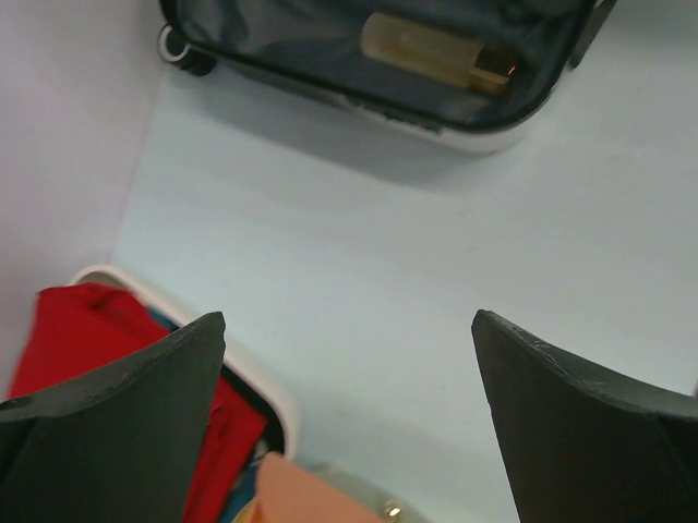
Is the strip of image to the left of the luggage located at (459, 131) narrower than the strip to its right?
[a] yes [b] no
b
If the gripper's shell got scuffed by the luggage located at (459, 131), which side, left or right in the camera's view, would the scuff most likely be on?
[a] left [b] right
b
